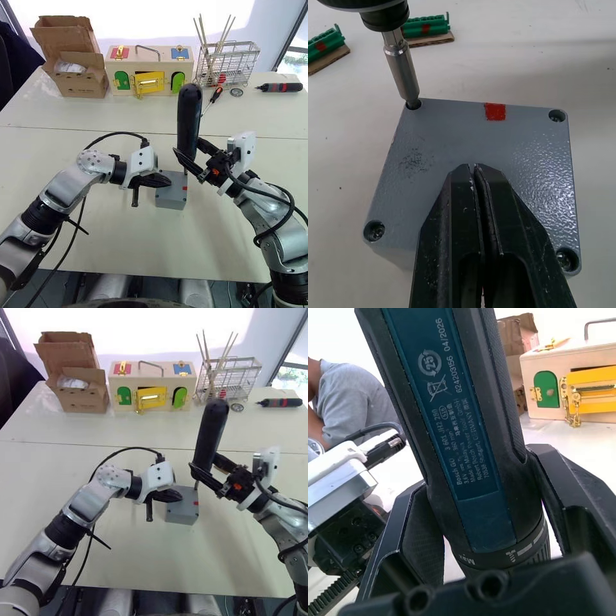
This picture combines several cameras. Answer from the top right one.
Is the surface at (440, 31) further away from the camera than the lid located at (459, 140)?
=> Yes.
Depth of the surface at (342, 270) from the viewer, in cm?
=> 13.5 centimeters.
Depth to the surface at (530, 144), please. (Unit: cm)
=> 11.3 centimeters.
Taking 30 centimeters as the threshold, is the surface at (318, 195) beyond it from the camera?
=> No.
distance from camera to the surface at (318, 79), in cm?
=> 21.5 centimeters.
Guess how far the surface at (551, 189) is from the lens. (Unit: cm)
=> 10.0 centimeters.
